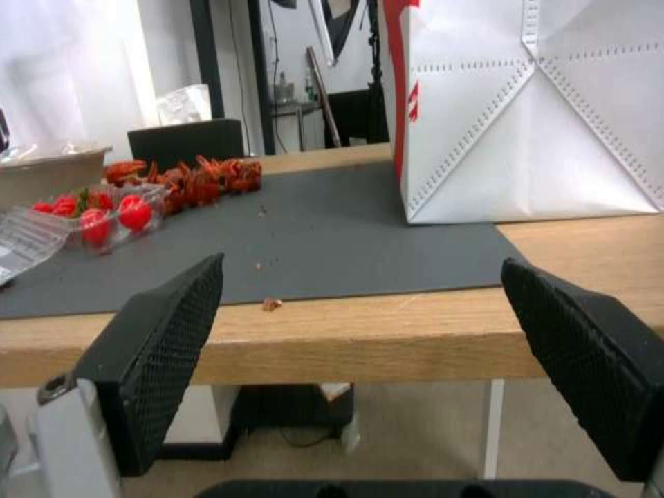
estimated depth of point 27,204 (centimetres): 51.4
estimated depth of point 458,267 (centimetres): 21.0
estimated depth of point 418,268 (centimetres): 21.6
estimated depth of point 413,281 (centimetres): 20.2
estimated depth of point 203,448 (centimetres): 115.2
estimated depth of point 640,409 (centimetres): 6.7
